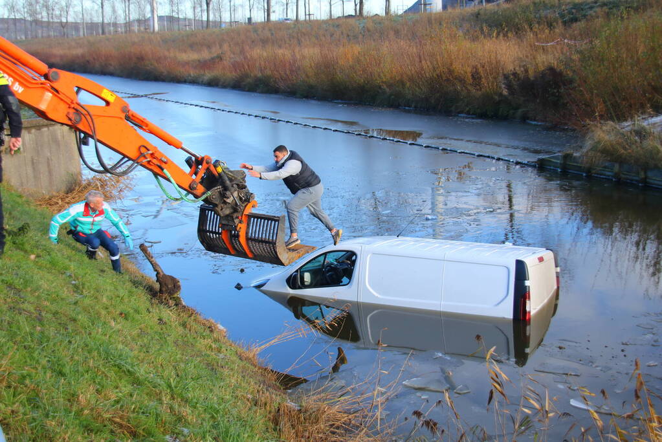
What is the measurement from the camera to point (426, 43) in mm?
33219

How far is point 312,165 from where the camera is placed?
20.9 metres

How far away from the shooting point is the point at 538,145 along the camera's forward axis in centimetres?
2247

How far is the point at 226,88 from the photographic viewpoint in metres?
50.5

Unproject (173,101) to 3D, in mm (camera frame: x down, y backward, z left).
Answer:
(-7049, -41156, 9259)

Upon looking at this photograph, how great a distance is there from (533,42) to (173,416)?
2810 cm

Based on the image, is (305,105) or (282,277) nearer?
(282,277)

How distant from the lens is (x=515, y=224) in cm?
1392

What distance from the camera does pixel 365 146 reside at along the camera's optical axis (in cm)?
2416

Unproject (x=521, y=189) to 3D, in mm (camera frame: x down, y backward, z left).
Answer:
(-758, -17062, -4644)

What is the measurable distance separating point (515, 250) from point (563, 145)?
45.4ft

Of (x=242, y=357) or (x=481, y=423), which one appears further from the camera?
(x=242, y=357)

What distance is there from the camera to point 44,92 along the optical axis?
26.7ft

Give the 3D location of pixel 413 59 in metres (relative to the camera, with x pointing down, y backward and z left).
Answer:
(-7.59, -32.81, -3.86)

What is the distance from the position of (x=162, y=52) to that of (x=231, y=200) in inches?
2385

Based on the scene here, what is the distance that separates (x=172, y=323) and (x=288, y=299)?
270cm

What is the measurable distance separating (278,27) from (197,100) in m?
38.9

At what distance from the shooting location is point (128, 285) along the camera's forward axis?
9.34 m

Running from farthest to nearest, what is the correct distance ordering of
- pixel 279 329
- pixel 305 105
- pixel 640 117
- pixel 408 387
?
pixel 305 105
pixel 640 117
pixel 279 329
pixel 408 387

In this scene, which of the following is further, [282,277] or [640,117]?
[640,117]

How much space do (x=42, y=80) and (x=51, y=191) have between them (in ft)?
27.6

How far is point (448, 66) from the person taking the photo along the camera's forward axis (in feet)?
101

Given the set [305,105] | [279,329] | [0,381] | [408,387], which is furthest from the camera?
[305,105]
